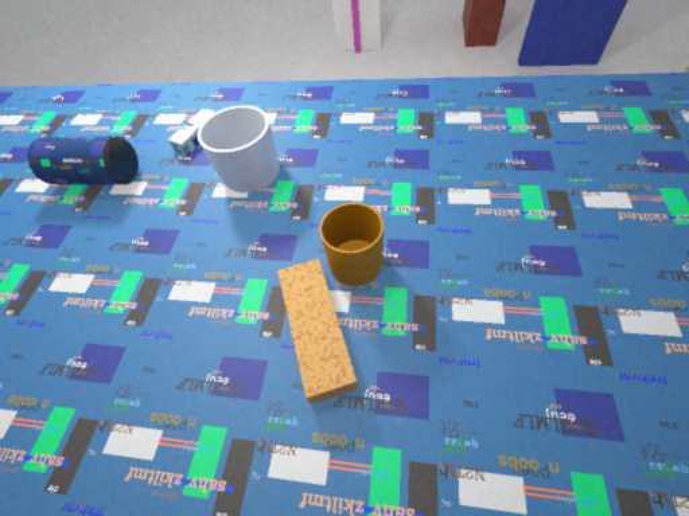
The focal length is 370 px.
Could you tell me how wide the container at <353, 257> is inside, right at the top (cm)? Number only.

6.0

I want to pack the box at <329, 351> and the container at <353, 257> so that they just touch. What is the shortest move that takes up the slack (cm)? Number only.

0.8

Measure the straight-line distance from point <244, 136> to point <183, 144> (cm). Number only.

9.8

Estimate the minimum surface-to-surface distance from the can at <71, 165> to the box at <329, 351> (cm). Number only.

28.6

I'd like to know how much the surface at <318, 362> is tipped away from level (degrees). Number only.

0

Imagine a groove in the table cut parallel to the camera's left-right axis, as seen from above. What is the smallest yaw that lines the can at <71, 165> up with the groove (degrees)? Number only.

6

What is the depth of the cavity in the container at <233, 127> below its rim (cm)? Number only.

7.2

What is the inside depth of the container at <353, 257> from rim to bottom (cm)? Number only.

6.2

